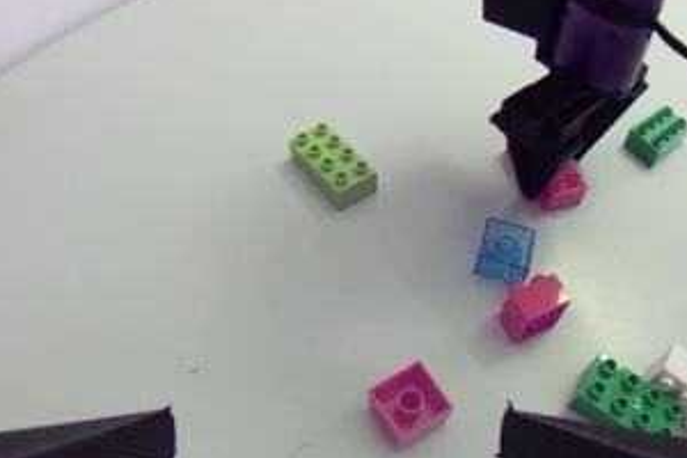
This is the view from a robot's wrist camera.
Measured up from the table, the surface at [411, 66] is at 0.0 cm.
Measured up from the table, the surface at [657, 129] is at 1.8 cm.
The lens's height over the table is 26.9 cm.
